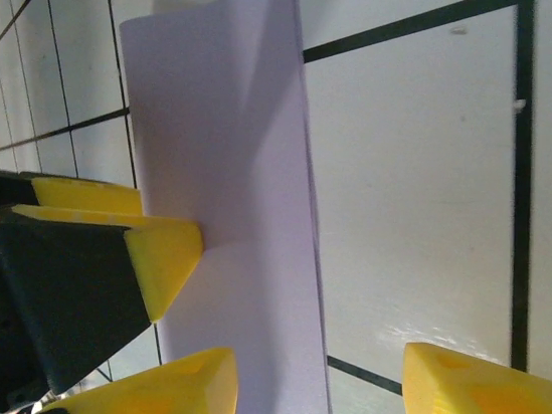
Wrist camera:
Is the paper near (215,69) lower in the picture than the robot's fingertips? No.
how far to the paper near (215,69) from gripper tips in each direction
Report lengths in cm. Left: 3.8 cm, up: 5.6 cm, forward: 9.5 cm.
